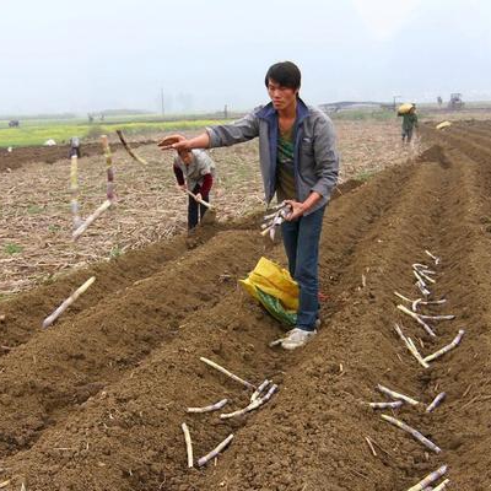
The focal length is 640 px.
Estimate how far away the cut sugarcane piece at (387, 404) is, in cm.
419.5
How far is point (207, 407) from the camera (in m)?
4.293
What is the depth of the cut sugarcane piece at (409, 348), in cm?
514.1
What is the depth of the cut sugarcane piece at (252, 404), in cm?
432.6
